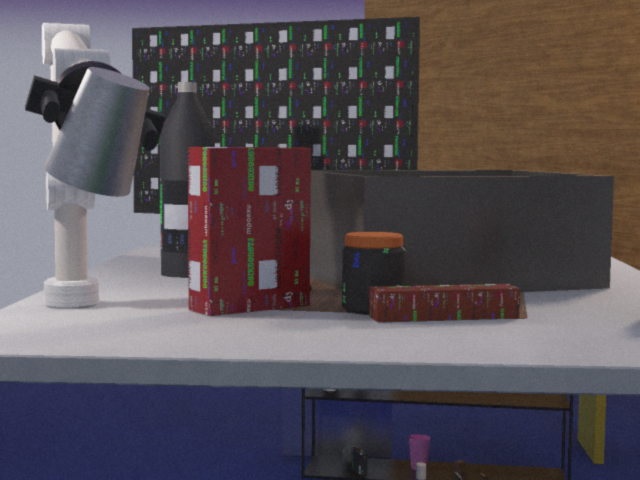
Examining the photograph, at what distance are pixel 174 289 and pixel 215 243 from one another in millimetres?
262

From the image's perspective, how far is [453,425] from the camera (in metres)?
4.197

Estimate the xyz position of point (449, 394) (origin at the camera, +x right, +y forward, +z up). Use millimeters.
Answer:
(446, 3542, -532)

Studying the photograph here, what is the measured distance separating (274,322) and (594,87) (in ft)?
15.706

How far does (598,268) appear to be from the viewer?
1.548 meters

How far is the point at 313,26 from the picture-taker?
182.9cm

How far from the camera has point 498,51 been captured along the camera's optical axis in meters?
6.232

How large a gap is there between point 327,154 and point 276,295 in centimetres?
55.6

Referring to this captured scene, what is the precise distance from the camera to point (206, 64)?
191.8 cm

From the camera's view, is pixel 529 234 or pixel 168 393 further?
pixel 168 393

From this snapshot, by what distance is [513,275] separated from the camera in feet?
4.931

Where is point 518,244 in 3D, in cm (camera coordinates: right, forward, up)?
(28.9, 150.1, -0.7)

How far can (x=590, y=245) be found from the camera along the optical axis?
1540 millimetres

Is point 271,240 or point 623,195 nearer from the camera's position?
point 271,240

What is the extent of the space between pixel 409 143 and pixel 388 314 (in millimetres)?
594

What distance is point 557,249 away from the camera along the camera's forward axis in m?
1.522

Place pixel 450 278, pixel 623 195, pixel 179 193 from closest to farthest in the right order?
pixel 450 278 < pixel 179 193 < pixel 623 195
